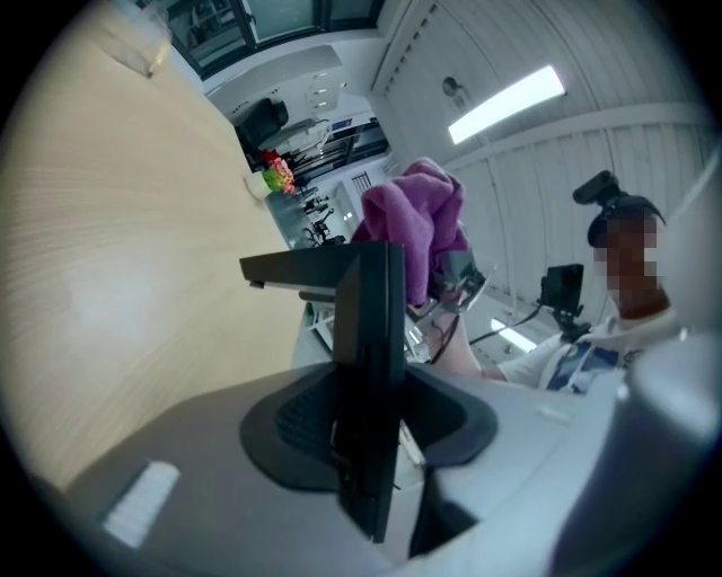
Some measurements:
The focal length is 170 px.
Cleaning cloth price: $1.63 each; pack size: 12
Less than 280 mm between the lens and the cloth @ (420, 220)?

Yes

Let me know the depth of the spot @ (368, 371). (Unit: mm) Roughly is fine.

80

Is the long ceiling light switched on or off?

The long ceiling light is switched on.

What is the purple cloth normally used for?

Wiping or drying surfaces

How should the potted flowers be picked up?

Hold them by the pot and keep it upright so the flowers aren't crushed.

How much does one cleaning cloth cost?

One cleaning cloth costs $1.63.

